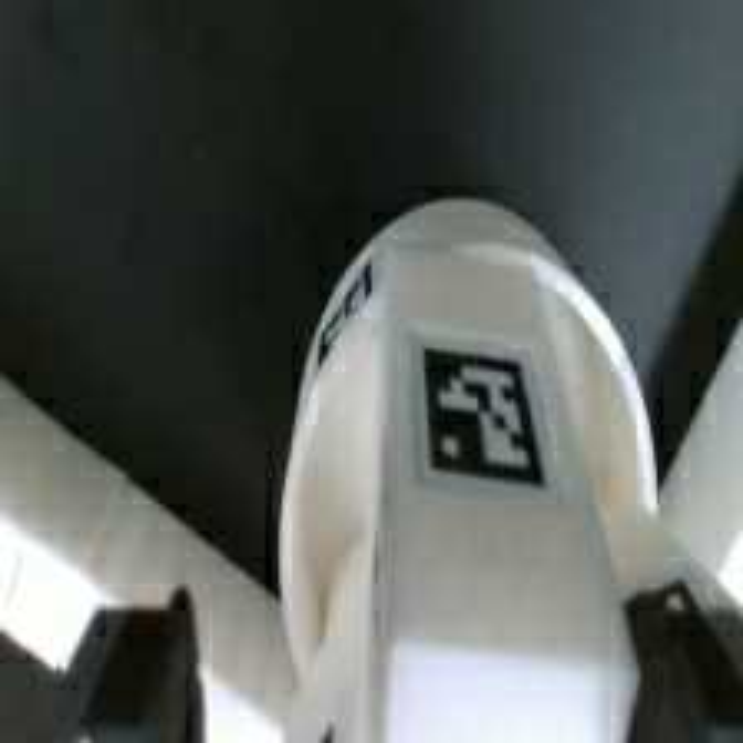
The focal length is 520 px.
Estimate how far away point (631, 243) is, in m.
0.16
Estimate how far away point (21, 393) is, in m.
0.16
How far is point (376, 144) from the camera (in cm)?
14.9
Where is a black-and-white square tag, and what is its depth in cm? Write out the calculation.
Pixel: (482, 412)
Opposite edges: (418, 423), (540, 416)
Size in pixels = √((540 − 418)² + (423 − 416)²) = 122 px
True size ≈ 2.4 cm
Depth = focal length × true size ÷ size in pixels = 520 × 2.4 ÷ 122 = 10.2 cm
